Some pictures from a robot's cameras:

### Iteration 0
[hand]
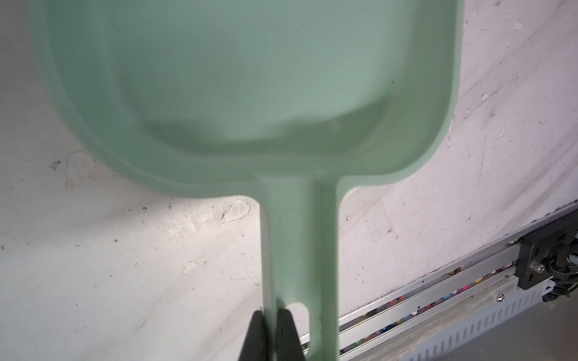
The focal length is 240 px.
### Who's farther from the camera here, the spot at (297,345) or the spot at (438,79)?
The spot at (438,79)

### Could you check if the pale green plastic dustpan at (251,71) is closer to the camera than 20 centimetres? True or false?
True

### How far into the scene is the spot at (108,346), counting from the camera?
14.6 centimetres


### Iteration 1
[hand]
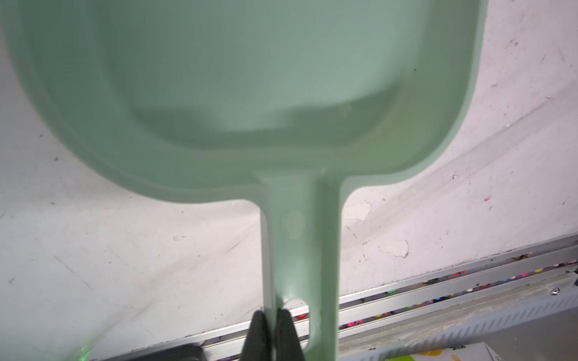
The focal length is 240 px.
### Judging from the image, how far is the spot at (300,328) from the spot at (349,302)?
4.8 centimetres


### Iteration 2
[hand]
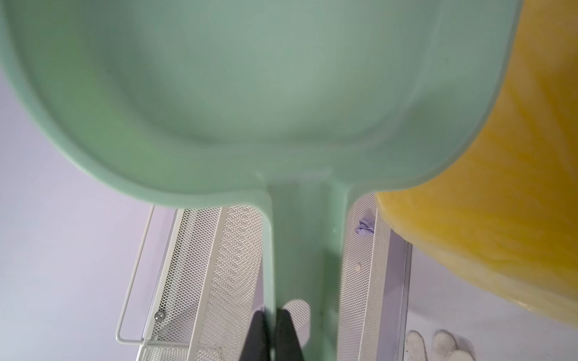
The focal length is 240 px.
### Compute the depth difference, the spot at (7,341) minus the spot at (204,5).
21.5 centimetres

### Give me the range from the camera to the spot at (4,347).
27.6 centimetres


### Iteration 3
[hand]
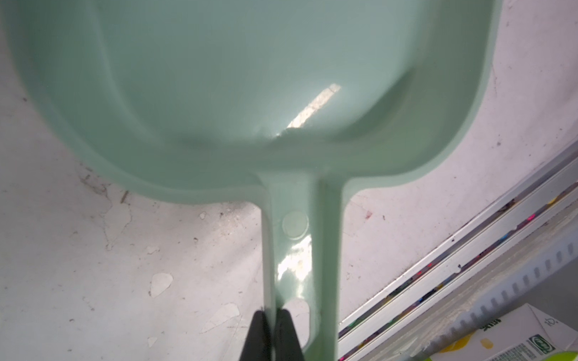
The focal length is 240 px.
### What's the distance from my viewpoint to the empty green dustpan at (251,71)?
9.6 centimetres

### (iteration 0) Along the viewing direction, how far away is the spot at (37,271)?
12.0 centimetres

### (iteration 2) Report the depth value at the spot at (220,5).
6.4 centimetres

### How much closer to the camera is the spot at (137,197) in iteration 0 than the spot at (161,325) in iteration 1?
3.9 centimetres

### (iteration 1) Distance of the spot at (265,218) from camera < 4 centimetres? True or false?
False

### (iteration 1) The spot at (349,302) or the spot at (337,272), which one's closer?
The spot at (337,272)

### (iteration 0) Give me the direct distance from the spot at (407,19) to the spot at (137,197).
15.7 centimetres

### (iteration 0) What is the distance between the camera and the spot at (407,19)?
11.3 centimetres

